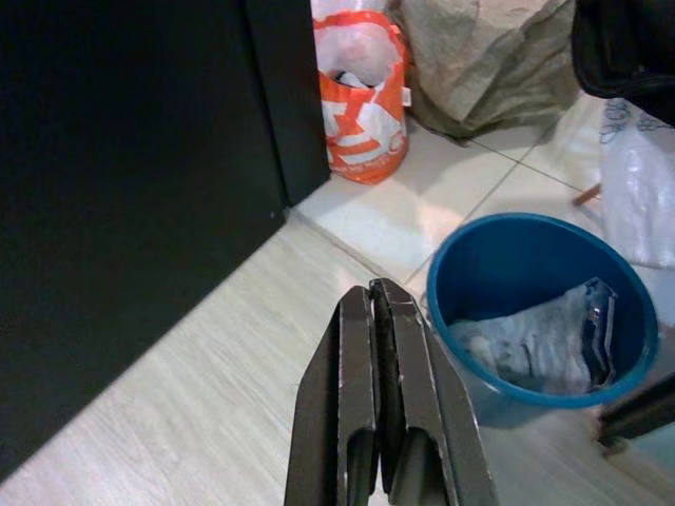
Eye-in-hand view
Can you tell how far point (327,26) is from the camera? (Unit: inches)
40.1 in
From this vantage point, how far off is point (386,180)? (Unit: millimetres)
1112 mm
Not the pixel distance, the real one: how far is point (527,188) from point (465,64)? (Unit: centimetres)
34.4 cm
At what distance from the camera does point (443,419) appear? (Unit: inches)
2.6 in
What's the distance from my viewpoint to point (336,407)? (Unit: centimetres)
6.7 cm
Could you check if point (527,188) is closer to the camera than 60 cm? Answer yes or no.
no
